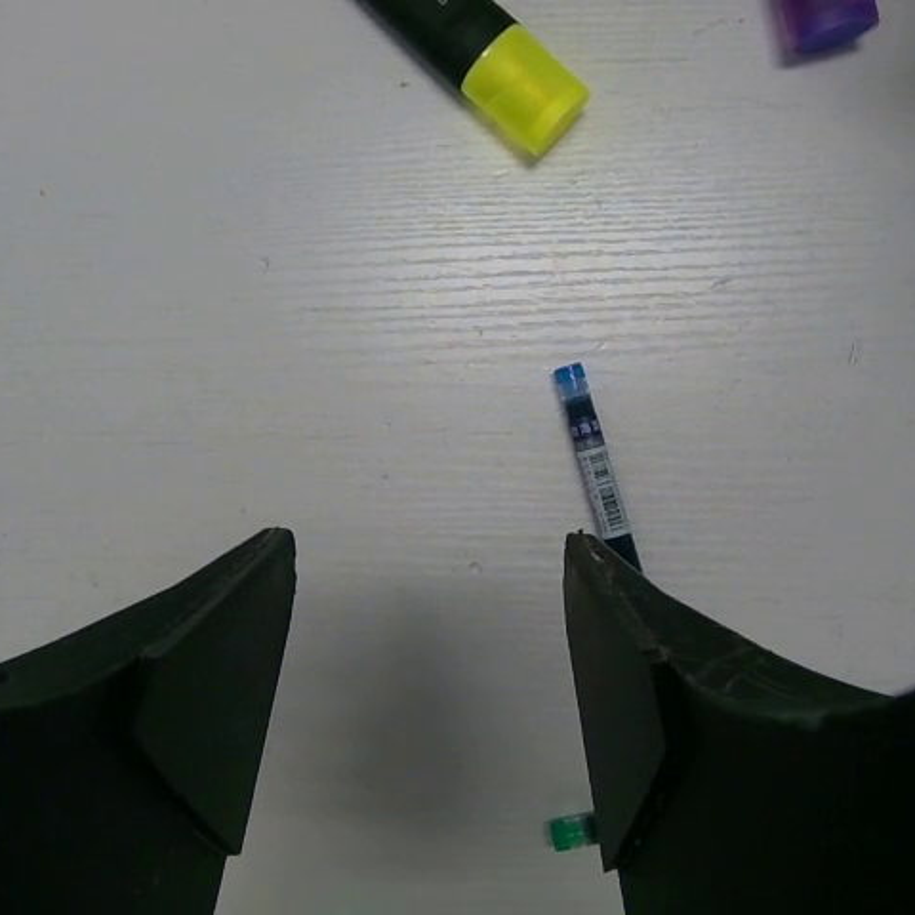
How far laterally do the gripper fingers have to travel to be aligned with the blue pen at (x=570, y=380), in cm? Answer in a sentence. The side-to-side move that centers the gripper on the blue pen at (x=570, y=380) is 4 centimetres right.
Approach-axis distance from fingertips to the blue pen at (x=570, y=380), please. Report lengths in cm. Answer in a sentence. For the fingertips to be even with the blue pen at (x=570, y=380), the arm must advance 9 centimetres.
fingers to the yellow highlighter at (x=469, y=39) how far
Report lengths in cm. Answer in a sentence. The straight-line distance between the gripper tips and the yellow highlighter at (x=469, y=39) is 17 centimetres.
